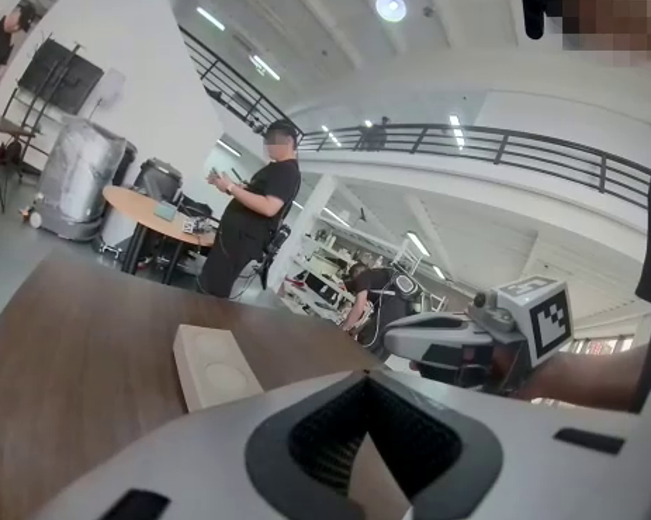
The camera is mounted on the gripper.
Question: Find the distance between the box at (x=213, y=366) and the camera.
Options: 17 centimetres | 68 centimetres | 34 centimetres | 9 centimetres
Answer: 34 centimetres

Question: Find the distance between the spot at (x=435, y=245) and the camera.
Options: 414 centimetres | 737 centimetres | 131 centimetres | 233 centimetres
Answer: 414 centimetres

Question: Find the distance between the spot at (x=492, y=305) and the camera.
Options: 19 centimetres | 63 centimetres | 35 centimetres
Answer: 19 centimetres

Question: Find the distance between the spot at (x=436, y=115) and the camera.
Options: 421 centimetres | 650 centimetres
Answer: 421 centimetres

